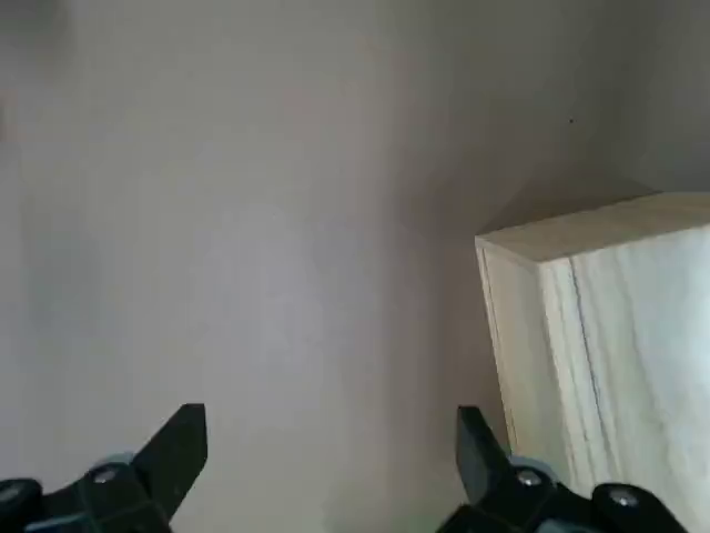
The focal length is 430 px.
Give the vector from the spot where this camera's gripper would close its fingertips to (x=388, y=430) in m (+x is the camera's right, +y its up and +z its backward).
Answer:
(0.055, -0.179, -0.470)

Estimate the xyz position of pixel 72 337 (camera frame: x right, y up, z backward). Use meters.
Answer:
(-0.399, -0.090, -0.599)

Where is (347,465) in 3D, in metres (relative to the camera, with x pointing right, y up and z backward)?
(-0.013, -0.287, -0.637)

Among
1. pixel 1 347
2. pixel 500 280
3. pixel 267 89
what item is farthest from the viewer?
pixel 1 347

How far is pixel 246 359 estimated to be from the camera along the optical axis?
0.61 m

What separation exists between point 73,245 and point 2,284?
11.7 centimetres

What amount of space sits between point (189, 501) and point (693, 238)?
0.72 m

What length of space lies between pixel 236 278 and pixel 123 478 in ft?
1.63

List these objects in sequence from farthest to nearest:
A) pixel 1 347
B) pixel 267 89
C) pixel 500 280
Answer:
pixel 1 347 > pixel 267 89 > pixel 500 280

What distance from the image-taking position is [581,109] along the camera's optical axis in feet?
1.79

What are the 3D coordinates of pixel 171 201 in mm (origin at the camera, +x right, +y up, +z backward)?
(-244, 94, -565)

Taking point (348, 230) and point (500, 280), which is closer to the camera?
point (500, 280)

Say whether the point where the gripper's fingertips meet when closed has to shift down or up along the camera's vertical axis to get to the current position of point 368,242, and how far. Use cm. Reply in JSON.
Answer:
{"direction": "up", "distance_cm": 9.1}

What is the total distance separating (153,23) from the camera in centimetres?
52.5

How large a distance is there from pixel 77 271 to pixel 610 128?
0.73 metres

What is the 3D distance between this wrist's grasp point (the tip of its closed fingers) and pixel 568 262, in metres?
0.29

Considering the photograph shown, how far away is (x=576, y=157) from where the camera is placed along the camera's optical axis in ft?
1.83

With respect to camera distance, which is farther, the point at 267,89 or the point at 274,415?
the point at 274,415

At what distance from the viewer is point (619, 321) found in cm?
38.1

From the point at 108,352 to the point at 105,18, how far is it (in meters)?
0.43

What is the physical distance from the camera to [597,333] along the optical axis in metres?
0.38

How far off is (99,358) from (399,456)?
0.46 meters

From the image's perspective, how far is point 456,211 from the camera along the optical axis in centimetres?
56.9

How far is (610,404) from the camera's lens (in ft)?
1.30

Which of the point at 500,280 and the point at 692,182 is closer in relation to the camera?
the point at 500,280

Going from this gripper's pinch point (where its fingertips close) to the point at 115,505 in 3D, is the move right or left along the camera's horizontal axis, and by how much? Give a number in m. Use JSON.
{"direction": "left", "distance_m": 0.037}

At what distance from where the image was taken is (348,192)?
0.56 metres
